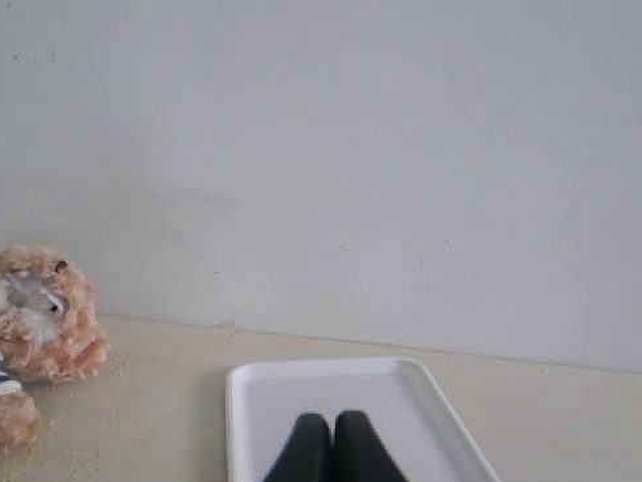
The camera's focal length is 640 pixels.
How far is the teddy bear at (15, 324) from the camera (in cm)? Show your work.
Physical span: about 17.7 cm
Opposite edges: (15, 247), (15, 451)
Span in pixels = 451 - 247 = 204 px
Distance from the camera = focal length * physical span / span in pixels = 640 * 17.7 / 204 = 55.5 cm
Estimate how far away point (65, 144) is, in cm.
66.5
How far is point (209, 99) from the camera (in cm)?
62.5
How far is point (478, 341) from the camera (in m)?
0.693
